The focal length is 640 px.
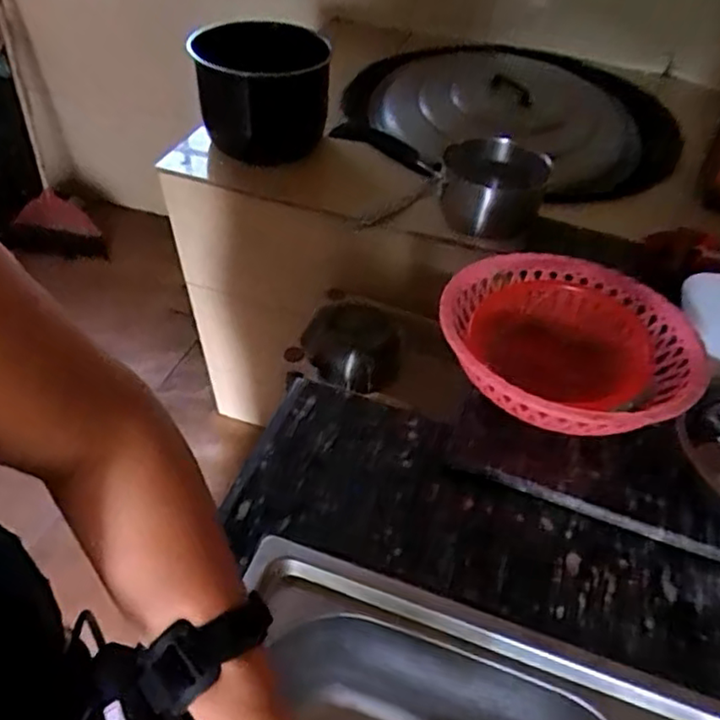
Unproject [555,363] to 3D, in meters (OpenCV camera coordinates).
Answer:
(0.214, 0.004, 0.699)

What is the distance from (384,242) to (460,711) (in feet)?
2.311

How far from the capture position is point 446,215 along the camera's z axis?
38.64 inches

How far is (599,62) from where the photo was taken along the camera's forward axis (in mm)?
1270

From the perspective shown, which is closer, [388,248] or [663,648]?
[663,648]

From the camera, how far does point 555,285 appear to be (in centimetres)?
71.3

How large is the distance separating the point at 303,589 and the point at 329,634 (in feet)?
0.158

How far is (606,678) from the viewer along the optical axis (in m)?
0.498

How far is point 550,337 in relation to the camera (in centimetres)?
71.1

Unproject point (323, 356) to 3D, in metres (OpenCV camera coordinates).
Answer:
(-0.057, -0.006, 0.988)

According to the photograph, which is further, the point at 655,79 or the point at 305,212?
the point at 655,79

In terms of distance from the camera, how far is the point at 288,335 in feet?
4.067

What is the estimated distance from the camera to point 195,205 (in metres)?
1.124

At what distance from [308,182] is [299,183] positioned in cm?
1.7

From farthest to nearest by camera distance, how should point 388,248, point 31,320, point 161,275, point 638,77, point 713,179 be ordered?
point 161,275, point 638,77, point 713,179, point 388,248, point 31,320

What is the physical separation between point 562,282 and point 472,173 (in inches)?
12.95

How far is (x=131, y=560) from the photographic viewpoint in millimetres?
341

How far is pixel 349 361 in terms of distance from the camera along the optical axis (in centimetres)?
97.8

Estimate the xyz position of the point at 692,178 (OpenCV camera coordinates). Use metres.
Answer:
(0.643, -0.351, 1.238)

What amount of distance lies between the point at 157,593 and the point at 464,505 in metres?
0.333

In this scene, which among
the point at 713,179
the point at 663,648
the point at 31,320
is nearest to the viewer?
the point at 31,320

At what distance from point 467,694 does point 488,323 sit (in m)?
0.366

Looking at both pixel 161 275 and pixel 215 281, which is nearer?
pixel 215 281
